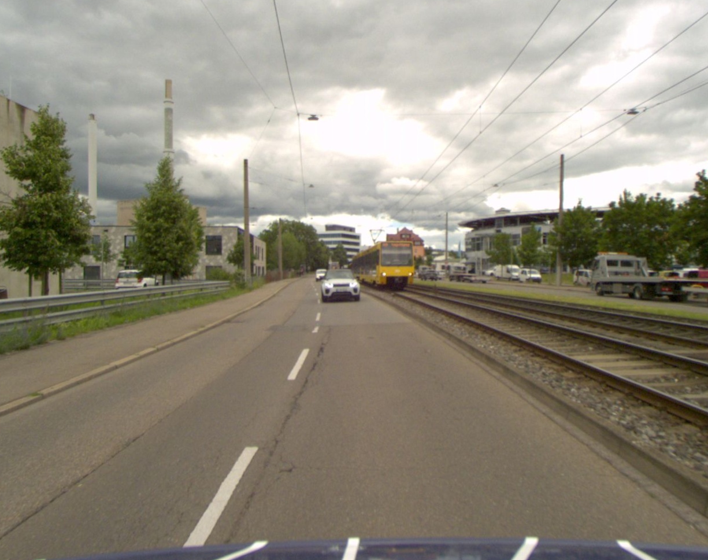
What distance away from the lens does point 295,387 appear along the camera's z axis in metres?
7.79

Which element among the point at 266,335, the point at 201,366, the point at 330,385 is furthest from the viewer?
the point at 266,335

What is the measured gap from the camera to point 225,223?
67171mm

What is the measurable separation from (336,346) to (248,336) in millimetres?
3480

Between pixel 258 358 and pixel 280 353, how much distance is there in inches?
50.9

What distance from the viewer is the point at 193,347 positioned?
42.3ft

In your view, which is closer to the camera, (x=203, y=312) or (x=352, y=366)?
(x=352, y=366)

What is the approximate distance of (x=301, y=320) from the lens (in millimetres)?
18203

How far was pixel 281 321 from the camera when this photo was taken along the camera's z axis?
1929 centimetres

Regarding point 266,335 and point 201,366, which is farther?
point 266,335

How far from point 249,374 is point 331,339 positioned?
4.31 metres

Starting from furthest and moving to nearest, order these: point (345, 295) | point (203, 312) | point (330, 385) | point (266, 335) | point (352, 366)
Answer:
point (345, 295) → point (203, 312) → point (266, 335) → point (352, 366) → point (330, 385)

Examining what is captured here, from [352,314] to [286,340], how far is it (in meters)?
7.32

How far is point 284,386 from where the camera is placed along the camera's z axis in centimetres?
796

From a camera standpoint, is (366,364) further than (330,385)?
Yes

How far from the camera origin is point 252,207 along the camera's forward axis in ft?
167

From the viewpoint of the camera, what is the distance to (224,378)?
857cm

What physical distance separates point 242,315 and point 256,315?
0.62m

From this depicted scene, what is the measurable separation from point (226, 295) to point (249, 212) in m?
23.2

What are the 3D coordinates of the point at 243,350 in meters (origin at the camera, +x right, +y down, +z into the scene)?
(-2.43, 1.54, 11.53)

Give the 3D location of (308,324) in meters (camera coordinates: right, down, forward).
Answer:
(-1.49, 1.42, 17.07)

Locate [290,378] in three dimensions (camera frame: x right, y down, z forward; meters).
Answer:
(-1.03, 1.59, 8.53)

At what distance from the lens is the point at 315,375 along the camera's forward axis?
343 inches
